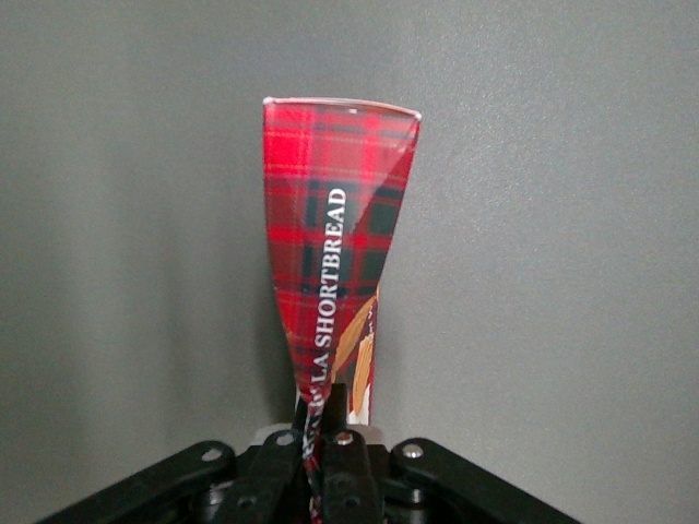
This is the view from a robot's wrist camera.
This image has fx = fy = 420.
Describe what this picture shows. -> A black robotic gripper holds a crumpled red tartan shortbread package upright in front of a plain grey background.
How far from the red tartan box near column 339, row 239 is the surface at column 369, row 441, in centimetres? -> 8.4 cm
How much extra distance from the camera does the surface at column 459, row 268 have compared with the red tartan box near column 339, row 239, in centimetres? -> 11.8 cm
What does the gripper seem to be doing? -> Holding a shortbread package
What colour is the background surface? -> Grey
